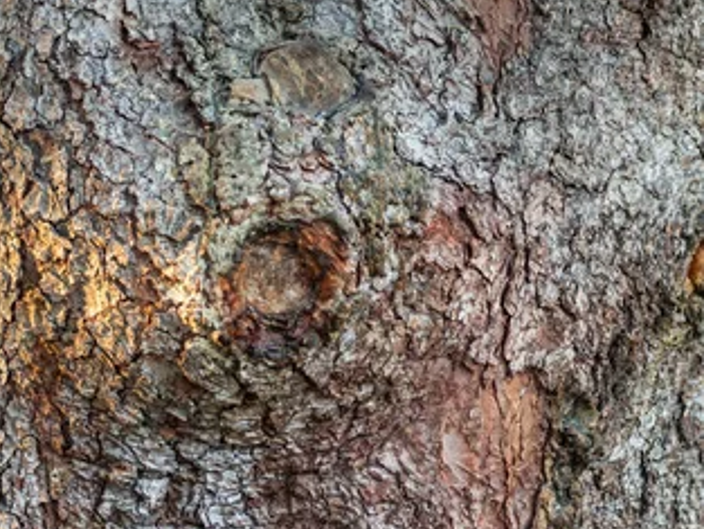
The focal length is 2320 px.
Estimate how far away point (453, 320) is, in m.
1.198
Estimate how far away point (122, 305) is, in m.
1.165
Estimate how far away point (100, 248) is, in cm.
116.7
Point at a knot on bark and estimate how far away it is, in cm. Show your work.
Pixel: (284, 287)
Endpoints: (241, 345), (331, 223)
Apparent span = √((331 - 241)² + (345 - 223)²) = 152 px
True span ≈ 7.5 cm
Distance from the camera = focal length × true span / apparent span = 2320 × 7.5 / 152 = 114.5 cm
